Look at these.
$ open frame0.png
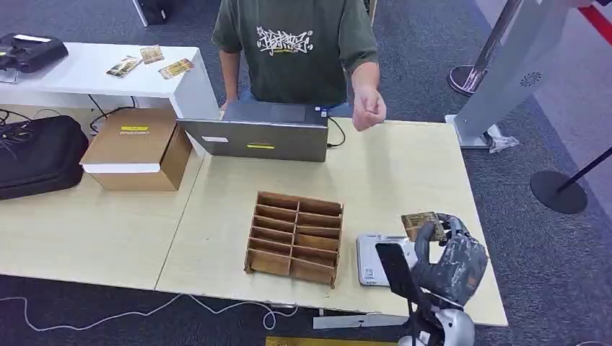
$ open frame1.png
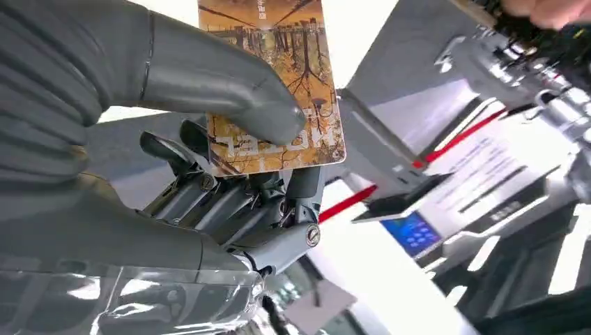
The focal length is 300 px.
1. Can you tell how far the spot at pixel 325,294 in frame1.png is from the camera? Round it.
146 centimeters from the camera.
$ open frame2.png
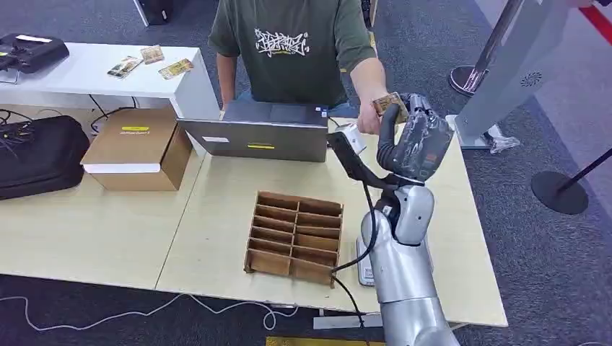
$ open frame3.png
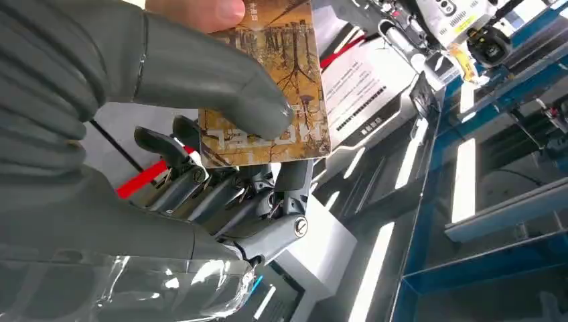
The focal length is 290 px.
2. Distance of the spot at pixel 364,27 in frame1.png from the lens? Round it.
That's 57 centimeters.
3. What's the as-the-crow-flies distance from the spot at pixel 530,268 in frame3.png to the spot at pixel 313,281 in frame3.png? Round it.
Approximately 204 centimeters.
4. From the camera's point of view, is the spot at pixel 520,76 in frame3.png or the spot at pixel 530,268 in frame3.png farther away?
Looks like the spot at pixel 520,76 in frame3.png.
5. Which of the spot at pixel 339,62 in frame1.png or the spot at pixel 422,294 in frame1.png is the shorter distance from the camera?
Pretty sure it's the spot at pixel 339,62 in frame1.png.
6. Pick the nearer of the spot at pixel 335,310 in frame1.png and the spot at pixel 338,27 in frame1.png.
The spot at pixel 338,27 in frame1.png is closer to the camera.
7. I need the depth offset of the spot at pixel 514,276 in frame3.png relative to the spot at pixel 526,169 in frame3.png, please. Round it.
Just about -56 centimeters.
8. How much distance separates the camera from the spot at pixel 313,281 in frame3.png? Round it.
It's 322 centimeters away.
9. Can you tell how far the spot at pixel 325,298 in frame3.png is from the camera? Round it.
The spot at pixel 325,298 in frame3.png sits about 321 centimeters away.
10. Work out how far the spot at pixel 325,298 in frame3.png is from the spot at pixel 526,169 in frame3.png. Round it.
228 centimeters
